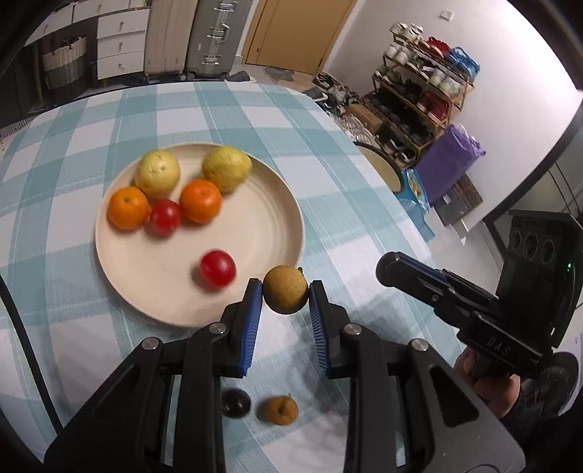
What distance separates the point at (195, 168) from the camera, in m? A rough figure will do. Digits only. 0.23
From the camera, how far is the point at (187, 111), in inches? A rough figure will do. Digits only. 12
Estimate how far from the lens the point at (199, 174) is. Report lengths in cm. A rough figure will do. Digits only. 23
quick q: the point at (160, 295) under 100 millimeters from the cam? No
